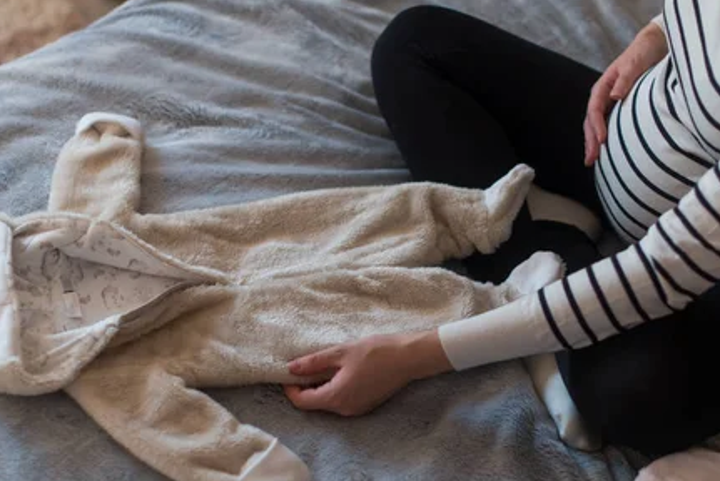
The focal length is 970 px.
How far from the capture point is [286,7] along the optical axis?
1364mm

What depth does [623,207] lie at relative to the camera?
1.03 m

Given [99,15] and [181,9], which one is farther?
[99,15]

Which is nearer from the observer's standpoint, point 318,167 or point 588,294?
point 588,294

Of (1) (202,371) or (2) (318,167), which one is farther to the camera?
(2) (318,167)

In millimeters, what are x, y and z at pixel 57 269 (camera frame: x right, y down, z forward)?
(-297, 29, 943)

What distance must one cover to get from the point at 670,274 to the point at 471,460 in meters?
0.25

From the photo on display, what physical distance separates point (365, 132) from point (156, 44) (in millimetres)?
304

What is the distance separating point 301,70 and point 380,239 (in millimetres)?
331

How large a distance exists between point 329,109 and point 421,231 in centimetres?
27

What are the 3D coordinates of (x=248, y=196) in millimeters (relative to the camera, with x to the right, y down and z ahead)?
(-128, -51, 1104)

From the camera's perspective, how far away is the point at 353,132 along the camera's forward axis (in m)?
1.22

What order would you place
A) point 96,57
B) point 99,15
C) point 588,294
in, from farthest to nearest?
1. point 99,15
2. point 96,57
3. point 588,294

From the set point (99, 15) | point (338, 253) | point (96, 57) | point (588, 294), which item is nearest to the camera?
point (588, 294)

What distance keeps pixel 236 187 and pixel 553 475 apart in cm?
47

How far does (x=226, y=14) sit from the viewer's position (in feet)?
4.44

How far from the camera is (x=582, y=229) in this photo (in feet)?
3.71

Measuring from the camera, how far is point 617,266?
848 millimetres

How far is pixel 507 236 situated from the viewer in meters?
1.06

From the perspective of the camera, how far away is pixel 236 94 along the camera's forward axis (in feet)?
4.02

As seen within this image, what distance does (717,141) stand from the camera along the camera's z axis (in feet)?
2.93

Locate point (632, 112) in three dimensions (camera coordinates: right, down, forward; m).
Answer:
(0.28, -0.13, 1.02)

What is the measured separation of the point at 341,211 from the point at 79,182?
11.3 inches
